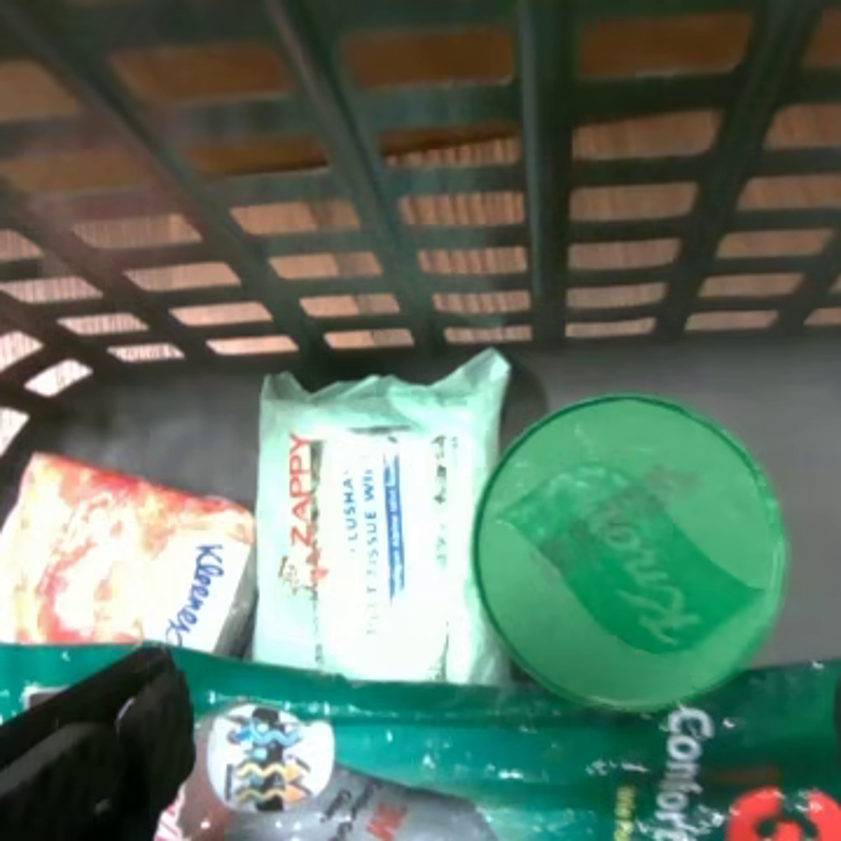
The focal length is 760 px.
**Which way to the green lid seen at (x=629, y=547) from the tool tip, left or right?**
Relative to my fingers, the green lid seen at (x=629, y=547) is on my right.

